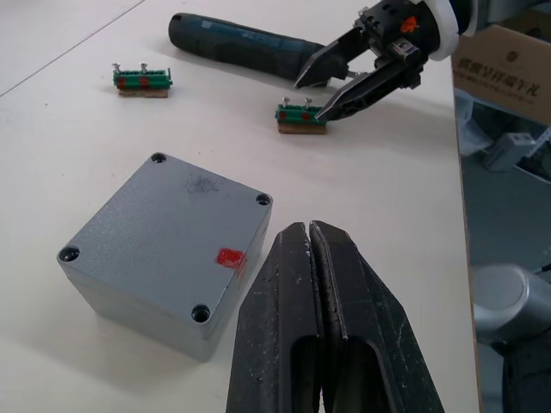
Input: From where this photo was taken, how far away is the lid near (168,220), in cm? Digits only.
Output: 16.3
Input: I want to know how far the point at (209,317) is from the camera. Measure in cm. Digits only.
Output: 13.7
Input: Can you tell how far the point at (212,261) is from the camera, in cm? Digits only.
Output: 15.4
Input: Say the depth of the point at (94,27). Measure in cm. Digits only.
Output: 36.0
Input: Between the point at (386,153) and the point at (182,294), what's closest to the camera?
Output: point at (182,294)
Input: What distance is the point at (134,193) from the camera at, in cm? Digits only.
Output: 16.8
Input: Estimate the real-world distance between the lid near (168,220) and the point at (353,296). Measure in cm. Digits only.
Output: 11.9
